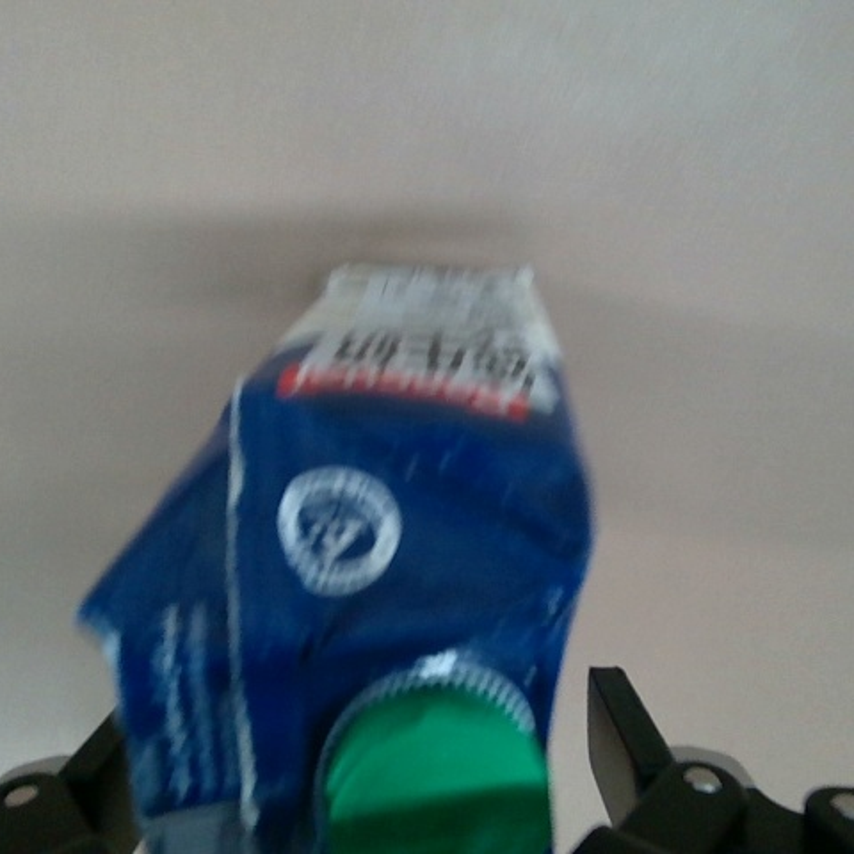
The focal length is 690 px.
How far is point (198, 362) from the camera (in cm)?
27.8
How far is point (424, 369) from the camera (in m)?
0.13
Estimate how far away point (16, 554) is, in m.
0.32
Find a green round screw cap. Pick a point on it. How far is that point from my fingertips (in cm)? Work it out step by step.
Where the fingertips would meet: at (386, 680), depth ≈ 16.4 cm
Green round screw cap: at (433, 776), depth ≈ 9.1 cm
Forward = object depth - fingertip depth = 9.1 - 16.4 = -7.3 cm
Right of the fingertips ≈ 1.1 cm
Down from the fingertips ≈ -1.4 cm
Straight-line distance = sqrt(forward^2 + right^2 + down^2) = sqrt((-7.3)^2 + 1.1^2 + (-1.4)^2) = 7.5 cm
